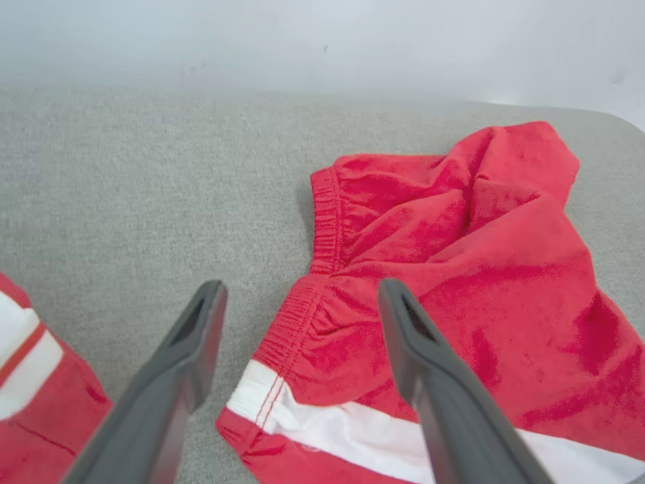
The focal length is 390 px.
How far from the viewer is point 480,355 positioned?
218 mm

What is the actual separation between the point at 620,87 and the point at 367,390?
3.755ft

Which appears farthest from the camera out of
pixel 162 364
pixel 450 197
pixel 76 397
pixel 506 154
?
pixel 506 154

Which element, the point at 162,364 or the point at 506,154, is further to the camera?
the point at 506,154

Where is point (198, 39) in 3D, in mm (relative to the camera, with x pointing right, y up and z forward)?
(-163, 269, 508)

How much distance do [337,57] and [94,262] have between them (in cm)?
53.2

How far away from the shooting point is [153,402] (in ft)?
0.221

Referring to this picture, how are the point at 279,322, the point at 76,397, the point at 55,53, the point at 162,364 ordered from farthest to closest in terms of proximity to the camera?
the point at 55,53, the point at 279,322, the point at 76,397, the point at 162,364

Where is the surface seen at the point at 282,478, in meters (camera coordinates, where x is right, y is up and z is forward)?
(-0.017, -0.101, 0.157)

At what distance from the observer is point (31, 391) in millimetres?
109

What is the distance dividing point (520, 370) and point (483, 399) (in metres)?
0.177

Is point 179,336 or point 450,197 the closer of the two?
point 179,336

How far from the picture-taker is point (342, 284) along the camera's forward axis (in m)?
0.187

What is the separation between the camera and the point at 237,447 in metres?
0.149

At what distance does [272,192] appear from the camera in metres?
0.271

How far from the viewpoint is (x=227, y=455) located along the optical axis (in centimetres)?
16.7

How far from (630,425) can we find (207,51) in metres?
0.580

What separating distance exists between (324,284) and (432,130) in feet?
0.899

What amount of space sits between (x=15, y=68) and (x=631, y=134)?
893 mm

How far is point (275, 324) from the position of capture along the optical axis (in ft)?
0.567

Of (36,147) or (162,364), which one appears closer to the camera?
(162,364)

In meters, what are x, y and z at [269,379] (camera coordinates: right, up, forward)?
(-0.021, -0.056, 0.153)

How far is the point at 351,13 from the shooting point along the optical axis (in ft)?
1.855
